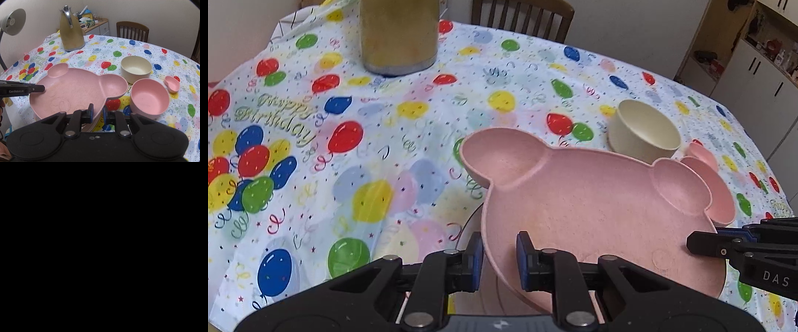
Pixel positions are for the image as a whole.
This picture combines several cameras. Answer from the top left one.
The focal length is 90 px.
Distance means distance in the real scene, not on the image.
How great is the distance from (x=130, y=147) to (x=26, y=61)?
657 mm

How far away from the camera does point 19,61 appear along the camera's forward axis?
41.9 cm

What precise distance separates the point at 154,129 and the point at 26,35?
0.917m

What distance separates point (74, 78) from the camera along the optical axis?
0.212 metres

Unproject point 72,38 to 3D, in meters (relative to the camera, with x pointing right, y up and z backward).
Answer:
(-0.148, 0.269, -0.472)

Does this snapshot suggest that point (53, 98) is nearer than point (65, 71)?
Yes

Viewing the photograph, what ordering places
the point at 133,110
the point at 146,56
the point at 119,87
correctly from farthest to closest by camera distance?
the point at 146,56 > the point at 133,110 > the point at 119,87

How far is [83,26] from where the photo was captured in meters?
0.723

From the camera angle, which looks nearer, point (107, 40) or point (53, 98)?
point (53, 98)

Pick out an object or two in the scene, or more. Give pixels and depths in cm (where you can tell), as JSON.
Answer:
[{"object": "wooden chair", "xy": [132, 31], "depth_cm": 101.0}, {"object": "small pink dish", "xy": [172, 85], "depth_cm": 27.3}, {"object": "cream bowl", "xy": [136, 69], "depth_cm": 34.6}, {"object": "pink bear-shaped plate", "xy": [74, 87], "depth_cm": 20.2}, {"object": "tall gold thermos jug", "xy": [71, 32], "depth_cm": 44.4}, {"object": "desk lamp", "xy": [13, 22]}]

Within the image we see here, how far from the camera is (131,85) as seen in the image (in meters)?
0.297

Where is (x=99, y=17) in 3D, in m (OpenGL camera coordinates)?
(0.023, 0.932, -1.040)

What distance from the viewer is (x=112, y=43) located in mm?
531

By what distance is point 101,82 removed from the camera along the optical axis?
189 mm

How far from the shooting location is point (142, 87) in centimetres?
25.5

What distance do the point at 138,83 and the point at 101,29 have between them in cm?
96.0

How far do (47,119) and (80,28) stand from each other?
550 mm

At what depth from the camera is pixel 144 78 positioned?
26.5 cm
